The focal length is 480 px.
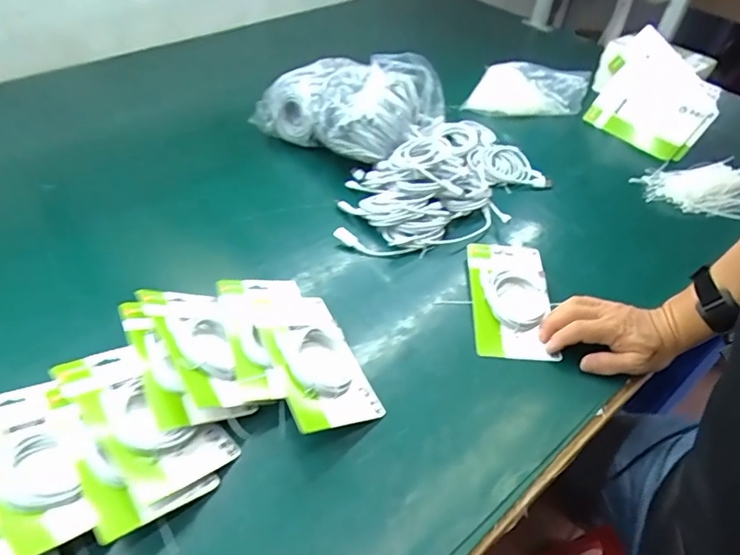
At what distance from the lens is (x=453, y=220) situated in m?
0.73

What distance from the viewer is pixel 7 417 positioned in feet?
1.53

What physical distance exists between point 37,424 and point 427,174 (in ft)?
1.90

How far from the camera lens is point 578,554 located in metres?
1.01

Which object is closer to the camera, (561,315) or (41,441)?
(41,441)

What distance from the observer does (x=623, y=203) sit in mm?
830

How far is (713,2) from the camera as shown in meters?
1.69

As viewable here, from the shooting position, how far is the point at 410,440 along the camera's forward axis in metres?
0.51

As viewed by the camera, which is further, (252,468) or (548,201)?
(548,201)

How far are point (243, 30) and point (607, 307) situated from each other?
119.6 centimetres

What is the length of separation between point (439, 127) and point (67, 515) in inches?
30.70

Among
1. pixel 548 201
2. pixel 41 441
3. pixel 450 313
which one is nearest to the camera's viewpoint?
pixel 41 441

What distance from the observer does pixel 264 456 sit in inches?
18.87

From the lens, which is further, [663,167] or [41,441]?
[663,167]

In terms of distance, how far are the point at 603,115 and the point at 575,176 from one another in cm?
20.3

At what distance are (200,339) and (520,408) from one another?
36.5cm

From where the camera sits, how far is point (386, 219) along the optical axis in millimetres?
707

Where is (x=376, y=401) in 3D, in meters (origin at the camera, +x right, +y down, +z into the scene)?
(0.007, 0.135, 0.525)

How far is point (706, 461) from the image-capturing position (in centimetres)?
33.4

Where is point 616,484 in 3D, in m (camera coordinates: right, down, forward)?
(0.326, 0.274, 0.640)

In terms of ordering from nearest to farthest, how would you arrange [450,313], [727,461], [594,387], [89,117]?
[727,461], [594,387], [450,313], [89,117]

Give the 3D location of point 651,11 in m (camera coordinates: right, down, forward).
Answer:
(0.926, -0.878, 1.596)

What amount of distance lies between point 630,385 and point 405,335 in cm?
26.3
